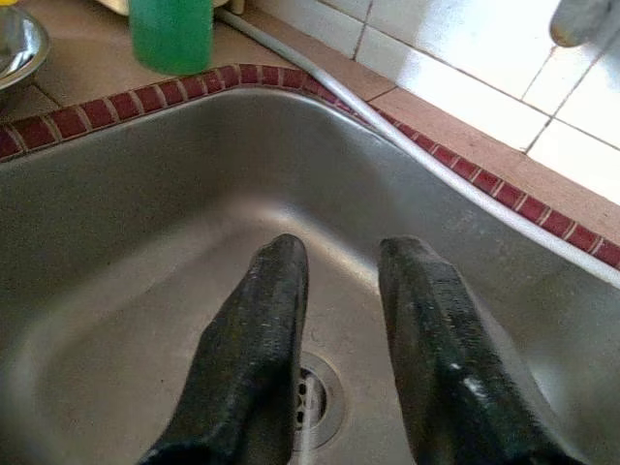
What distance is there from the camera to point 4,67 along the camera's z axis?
21.8 cm

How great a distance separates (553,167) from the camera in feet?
1.06

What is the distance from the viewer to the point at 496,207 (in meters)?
0.28

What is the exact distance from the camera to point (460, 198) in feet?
0.98

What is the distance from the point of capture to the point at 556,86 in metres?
0.30

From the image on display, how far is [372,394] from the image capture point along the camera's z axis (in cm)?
32.0

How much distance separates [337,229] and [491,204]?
0.15 meters

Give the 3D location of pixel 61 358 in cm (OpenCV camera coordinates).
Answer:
(-18.2, 9.7, 28.4)

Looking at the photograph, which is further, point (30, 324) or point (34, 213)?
point (30, 324)

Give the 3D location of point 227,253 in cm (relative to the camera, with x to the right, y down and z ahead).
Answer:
(-8.0, 2.5, 37.9)

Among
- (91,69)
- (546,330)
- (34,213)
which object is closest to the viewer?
(34,213)

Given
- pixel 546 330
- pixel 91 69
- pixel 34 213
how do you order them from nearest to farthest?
pixel 34 213
pixel 91 69
pixel 546 330

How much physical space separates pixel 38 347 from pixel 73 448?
0.07 meters

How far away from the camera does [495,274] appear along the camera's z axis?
311 millimetres

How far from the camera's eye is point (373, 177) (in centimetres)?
33.4

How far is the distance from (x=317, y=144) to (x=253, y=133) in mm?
59

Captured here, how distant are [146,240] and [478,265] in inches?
11.04

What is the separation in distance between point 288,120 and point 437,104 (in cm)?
14.0

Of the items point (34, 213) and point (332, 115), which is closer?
point (34, 213)

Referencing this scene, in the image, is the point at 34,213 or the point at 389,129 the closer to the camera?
the point at 34,213

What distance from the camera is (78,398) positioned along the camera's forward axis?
0.27 metres

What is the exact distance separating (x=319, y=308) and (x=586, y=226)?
0.22 meters

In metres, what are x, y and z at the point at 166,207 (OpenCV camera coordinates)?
(-0.123, -0.017, 0.335)
